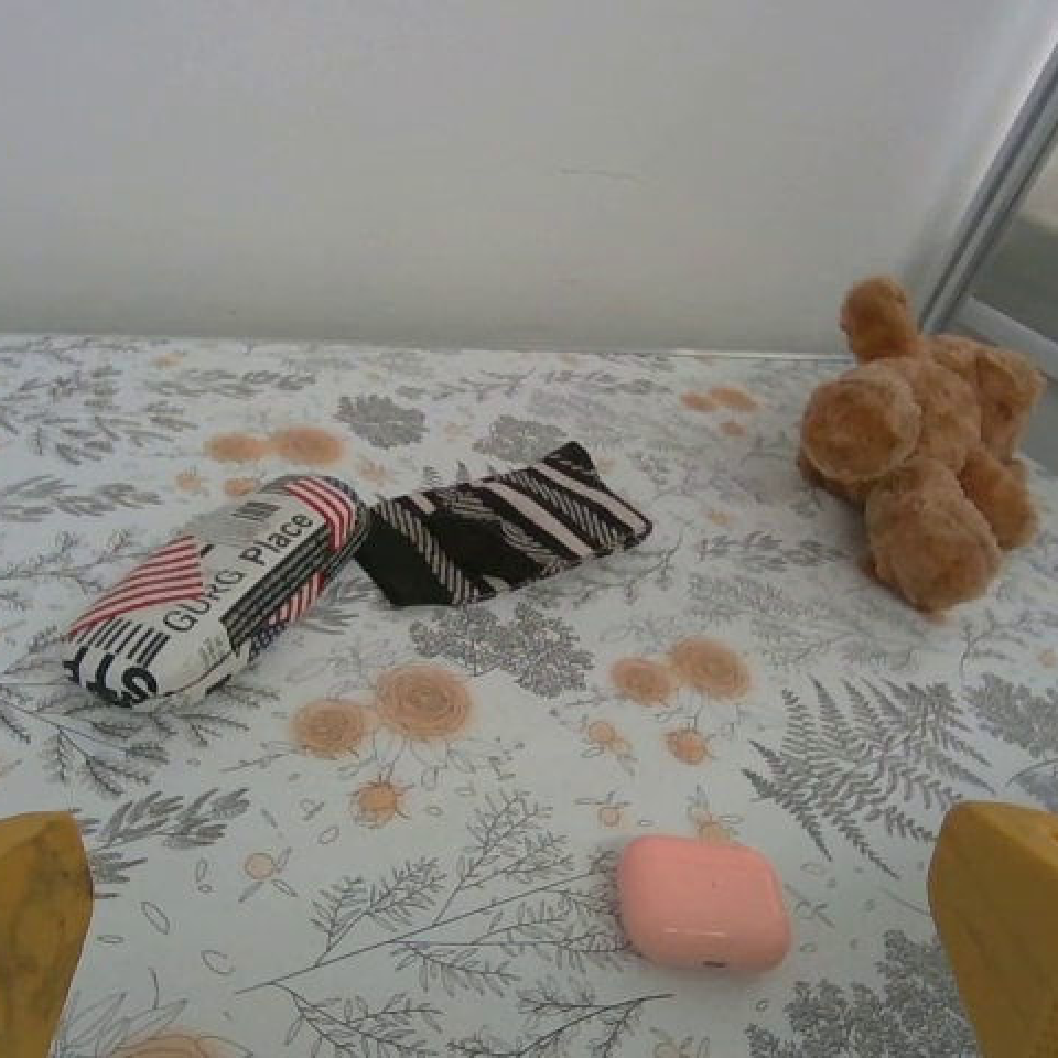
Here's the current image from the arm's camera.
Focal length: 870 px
**Question:** Suppose someone rolled the black striped sock near 497,523 directly at the striped pouch. Would it head toward the left or right of the photo? Answer in JSON.
**Answer:** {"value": "left"}

**Question:** Hauling the black striped sock near 497,523 over to the striped pouch, which side of the black striped sock near 497,523 is the leading side, left or right? Answer in JSON.
**Answer:** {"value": "left"}

